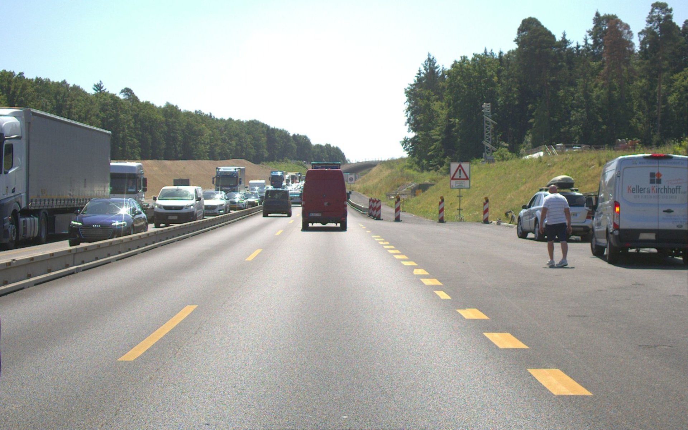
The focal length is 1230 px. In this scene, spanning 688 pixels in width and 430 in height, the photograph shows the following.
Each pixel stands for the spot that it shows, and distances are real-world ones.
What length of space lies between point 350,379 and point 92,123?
33873 millimetres

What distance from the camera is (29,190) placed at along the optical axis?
34.2 metres

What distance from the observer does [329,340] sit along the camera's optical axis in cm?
1311

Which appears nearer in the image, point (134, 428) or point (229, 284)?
point (134, 428)

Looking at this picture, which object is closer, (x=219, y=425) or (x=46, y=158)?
(x=219, y=425)

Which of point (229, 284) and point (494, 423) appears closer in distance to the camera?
point (494, 423)

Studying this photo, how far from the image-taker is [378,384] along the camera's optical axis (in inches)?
395

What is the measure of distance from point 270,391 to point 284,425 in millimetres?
1506

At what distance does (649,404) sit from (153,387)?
387 cm

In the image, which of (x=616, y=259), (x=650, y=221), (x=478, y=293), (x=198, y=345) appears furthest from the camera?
(x=616, y=259)

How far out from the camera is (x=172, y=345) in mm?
12760

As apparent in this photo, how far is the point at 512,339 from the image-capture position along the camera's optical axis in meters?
13.4

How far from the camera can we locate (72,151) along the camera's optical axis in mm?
39610

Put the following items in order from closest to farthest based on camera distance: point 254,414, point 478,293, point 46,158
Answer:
point 254,414 < point 478,293 < point 46,158

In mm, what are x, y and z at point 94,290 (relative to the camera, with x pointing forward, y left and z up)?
(19481, 3919, -1262)

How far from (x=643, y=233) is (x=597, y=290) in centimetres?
729

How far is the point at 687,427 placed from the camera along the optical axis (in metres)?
8.34

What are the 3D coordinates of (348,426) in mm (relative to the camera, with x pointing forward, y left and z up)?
(8178, -44, -1429)

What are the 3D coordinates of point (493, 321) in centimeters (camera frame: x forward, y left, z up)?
(1527, -189, -138)

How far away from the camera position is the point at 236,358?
38.3ft

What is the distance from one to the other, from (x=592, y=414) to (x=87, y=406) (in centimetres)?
362

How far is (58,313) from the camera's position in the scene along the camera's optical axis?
52.4ft

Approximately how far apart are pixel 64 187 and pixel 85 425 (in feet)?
102
